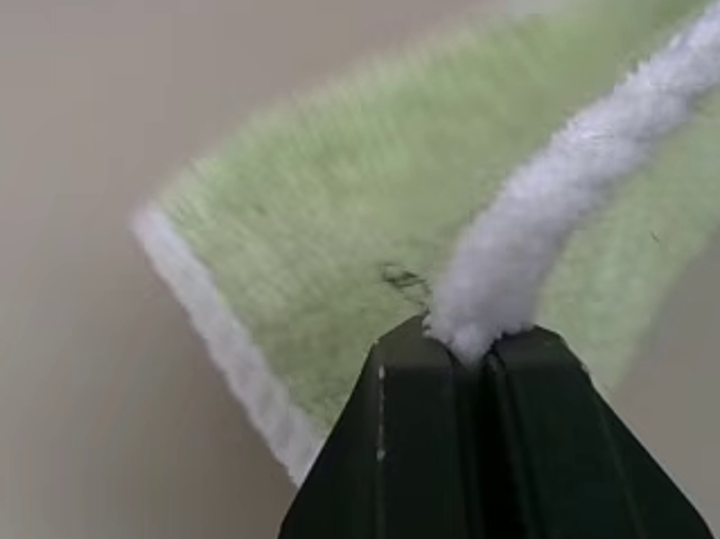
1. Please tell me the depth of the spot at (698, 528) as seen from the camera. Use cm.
It's about 6.5 cm away.
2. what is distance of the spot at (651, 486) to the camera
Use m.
About 0.068 m.
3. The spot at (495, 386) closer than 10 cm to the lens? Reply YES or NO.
YES
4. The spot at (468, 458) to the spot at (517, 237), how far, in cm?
Straight line: 2.9 cm.
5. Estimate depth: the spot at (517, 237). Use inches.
Around 3.6 in.
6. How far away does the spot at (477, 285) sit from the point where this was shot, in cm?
Maybe 8.7 cm.
